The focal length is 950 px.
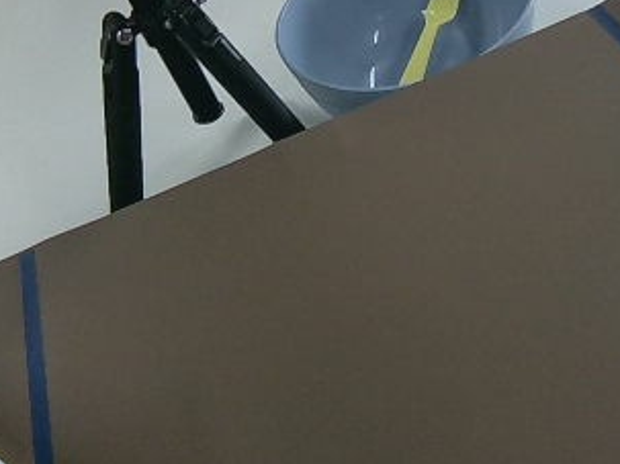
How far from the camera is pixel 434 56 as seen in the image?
675 mm

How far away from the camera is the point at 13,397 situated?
0.513 meters

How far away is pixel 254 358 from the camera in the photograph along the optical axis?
18.96 inches

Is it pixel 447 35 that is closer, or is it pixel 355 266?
pixel 355 266

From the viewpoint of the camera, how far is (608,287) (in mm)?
442

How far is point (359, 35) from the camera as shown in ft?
2.302

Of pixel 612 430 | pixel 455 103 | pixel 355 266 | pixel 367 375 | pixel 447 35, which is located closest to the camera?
pixel 612 430

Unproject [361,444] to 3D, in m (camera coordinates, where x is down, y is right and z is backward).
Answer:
(0.095, 0.023, -0.434)

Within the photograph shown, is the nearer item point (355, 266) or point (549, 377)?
point (549, 377)

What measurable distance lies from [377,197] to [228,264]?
89mm

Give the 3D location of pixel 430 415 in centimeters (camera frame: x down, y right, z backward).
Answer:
(8.3, 5.5, -43.2)

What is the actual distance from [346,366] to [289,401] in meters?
0.031

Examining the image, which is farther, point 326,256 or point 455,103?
point 455,103

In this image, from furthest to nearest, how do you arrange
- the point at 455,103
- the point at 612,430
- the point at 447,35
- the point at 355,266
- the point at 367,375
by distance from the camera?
the point at 447,35 > the point at 455,103 > the point at 355,266 > the point at 367,375 > the point at 612,430

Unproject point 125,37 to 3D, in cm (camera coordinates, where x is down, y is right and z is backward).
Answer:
(-12.2, -11.5, -60.6)

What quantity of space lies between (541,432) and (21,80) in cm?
63.1

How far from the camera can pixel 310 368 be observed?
0.468 metres

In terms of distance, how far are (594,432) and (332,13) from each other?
0.390 meters

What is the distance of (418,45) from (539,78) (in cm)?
14.8

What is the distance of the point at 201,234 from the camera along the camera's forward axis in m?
0.545

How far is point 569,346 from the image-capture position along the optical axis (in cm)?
43.0

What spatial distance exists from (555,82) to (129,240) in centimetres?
26.1

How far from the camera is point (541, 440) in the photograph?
408 millimetres
